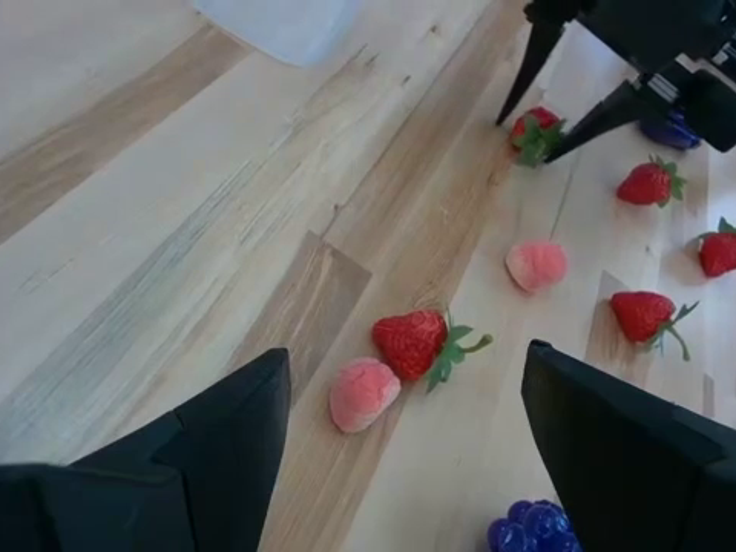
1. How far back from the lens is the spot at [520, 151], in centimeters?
36.1 cm
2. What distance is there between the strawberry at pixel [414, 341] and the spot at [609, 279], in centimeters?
18.1 cm
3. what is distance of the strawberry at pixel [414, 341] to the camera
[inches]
8.8 in
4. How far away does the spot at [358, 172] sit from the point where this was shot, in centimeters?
28.6 cm
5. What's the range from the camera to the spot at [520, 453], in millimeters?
243 mm
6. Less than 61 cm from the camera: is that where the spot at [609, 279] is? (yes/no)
Yes
